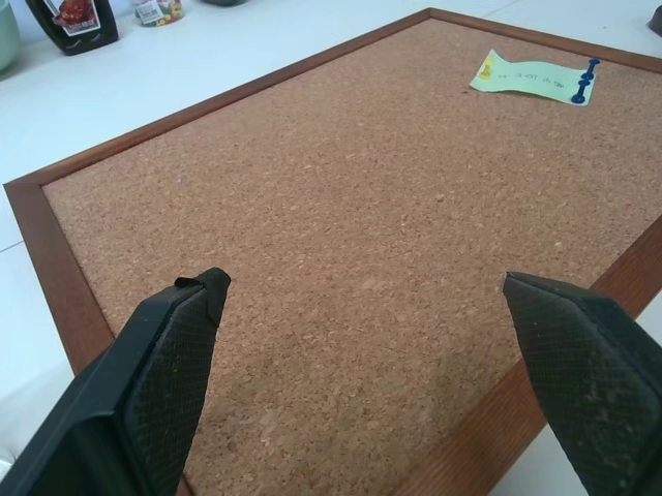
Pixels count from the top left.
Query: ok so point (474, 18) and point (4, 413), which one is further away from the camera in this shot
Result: point (474, 18)
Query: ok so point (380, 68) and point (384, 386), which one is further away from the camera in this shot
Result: point (380, 68)
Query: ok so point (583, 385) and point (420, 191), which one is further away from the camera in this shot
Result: point (420, 191)
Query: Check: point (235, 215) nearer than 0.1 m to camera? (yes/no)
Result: no
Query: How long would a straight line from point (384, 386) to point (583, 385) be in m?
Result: 0.085 m
